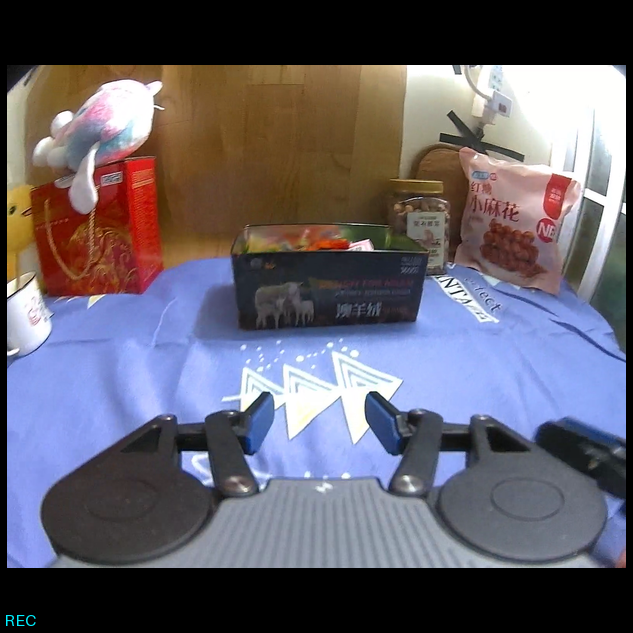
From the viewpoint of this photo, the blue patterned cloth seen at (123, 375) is 8.4 inches away.
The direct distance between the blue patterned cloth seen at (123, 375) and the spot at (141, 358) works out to 1.1 inches.
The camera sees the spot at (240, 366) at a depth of 9.5 inches.
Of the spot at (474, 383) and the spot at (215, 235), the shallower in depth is the spot at (474, 383).
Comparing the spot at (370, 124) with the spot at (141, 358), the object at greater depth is the spot at (370, 124).
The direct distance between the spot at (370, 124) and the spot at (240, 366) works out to 16.5 inches.
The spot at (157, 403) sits 7.8 inches from the camera.
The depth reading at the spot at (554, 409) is 8.0 inches.
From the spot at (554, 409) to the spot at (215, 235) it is 21.0 inches.
